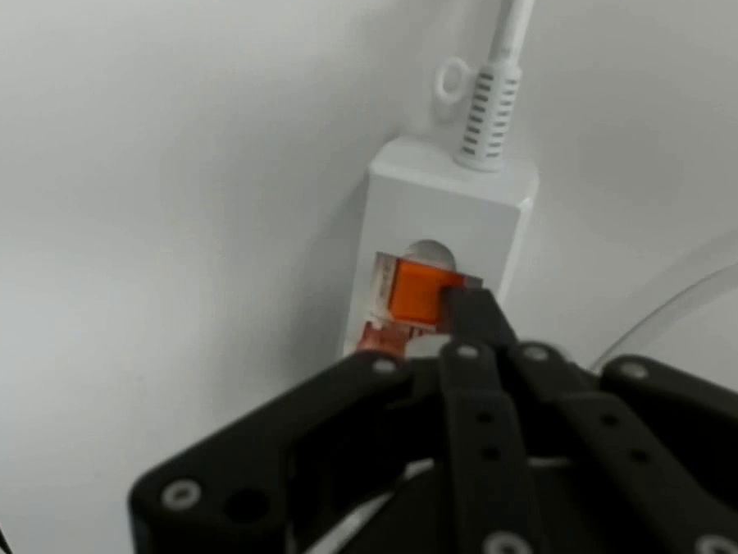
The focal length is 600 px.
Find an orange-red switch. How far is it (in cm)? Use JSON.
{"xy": [420, 280], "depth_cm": 18.9}
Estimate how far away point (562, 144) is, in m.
0.194
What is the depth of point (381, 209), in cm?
19.3
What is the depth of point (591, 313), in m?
0.214
